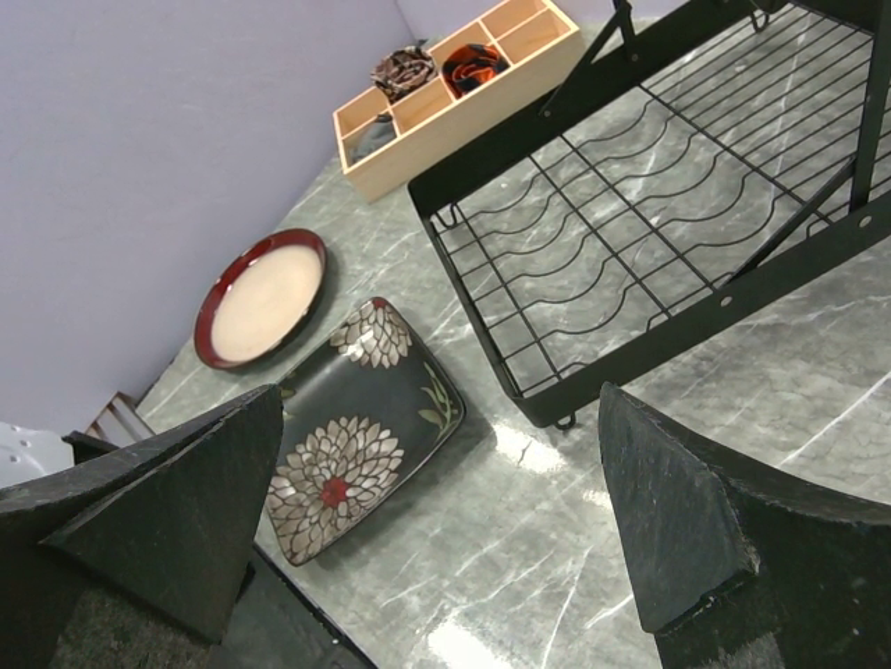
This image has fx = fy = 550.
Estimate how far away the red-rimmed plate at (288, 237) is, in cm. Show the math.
Real size: about 19.9 cm
Opposite edges: (201, 360), (320, 241)
Apparent size = sqrt((320 - 201)^2 + (360 - 241)^2) = 168 px
Depth = focal length * real size / apparent size = 550 * 19.9 / 168 = 65.1 cm
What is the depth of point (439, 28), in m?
0.862
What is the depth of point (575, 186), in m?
0.523
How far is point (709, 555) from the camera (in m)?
0.081
